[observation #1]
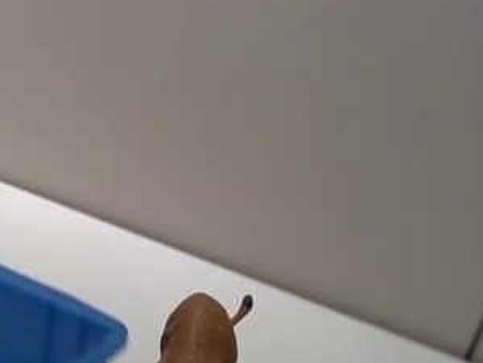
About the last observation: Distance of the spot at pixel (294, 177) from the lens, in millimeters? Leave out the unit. 554
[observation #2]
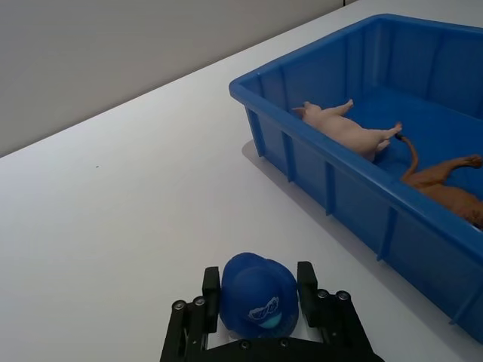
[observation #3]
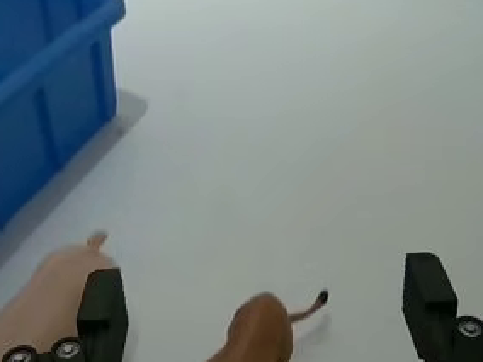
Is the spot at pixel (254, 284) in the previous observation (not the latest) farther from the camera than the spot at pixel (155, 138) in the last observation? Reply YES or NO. NO
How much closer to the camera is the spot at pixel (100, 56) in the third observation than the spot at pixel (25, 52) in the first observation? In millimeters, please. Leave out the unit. 265
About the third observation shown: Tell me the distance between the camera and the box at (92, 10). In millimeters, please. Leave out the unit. 355
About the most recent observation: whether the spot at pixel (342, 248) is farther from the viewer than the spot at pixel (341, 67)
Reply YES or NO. NO
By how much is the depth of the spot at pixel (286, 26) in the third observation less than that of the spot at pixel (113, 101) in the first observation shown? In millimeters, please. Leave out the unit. 121
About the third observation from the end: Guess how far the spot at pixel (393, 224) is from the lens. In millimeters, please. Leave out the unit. 534
